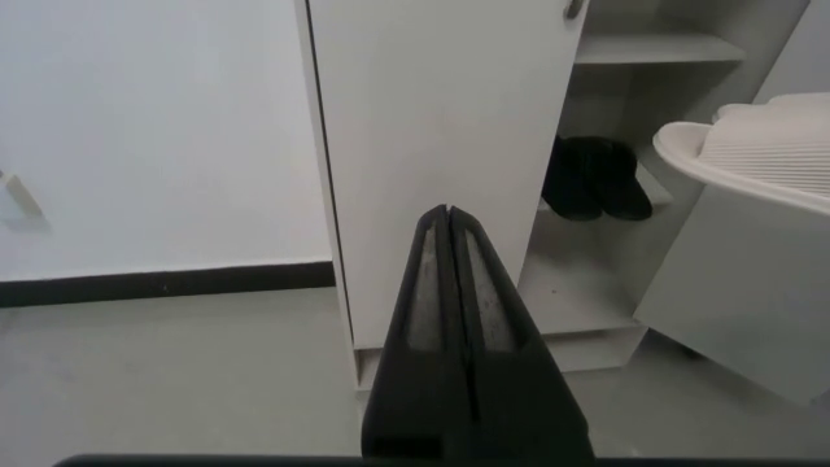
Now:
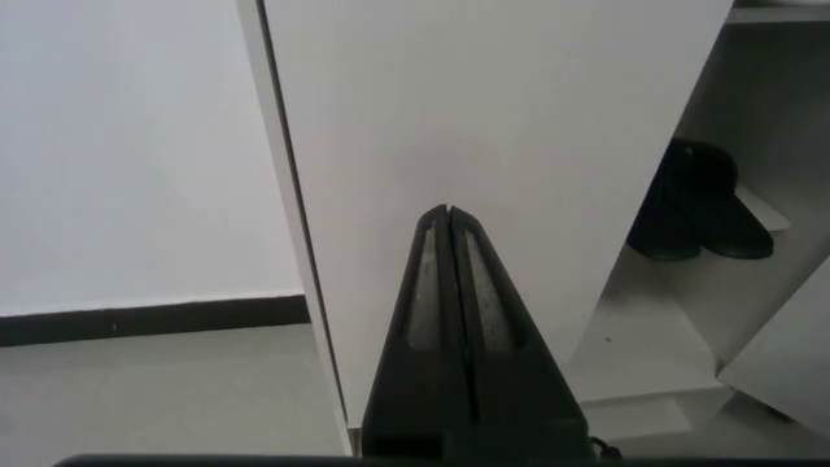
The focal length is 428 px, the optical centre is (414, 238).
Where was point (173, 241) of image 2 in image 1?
[216, 216]
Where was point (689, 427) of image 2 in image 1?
[619, 363]
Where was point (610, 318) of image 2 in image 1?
[556, 275]
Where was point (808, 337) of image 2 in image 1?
[682, 277]
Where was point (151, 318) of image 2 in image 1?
[193, 280]
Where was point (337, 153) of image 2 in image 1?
[359, 141]
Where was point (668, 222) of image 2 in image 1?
[582, 195]
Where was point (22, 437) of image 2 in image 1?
[98, 369]
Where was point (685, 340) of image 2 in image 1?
[612, 291]
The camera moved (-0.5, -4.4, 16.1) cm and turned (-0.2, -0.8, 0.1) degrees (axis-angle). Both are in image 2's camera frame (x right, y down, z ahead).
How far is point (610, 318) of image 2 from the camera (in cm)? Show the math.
In image 1: (556, 275)
Lens distortion: small
Without the rotation = (556, 275) rotated by (0.2, 0.8, -0.1) degrees = (563, 273)
Shift in x = 563 − 610 = -47 px
Pixels from centre = 563 − 414 = 149 px
Depth = (focal length × move right − pixels from centre × move ahead) ÷ shift = (428 × (-0.5) − 149 × 16.1) ÷ (-47) = (-214 − 2398.9) ÷ (-47) = -2612.9 ÷ (-47) = 55.6 cm
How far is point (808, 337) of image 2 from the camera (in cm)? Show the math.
In image 1: (682, 277)
Lens distortion: small
Without the rotation = (682, 277) rotated by (0.2, 0.8, -0.1) degrees = (690, 275)
Shift in x = 690 − 808 = -118 px
Pixels from centre = 690 − 414 = 276 px
Depth = (focal length × move right − pixels from centre × move ahead) ÷ shift = (428 × (-0.5) − 276 × 16.1) ÷ (-118) = (-214 − 4443.6) ÷ (-118) = -4657.6 ÷ (-118) = 39.5 cm
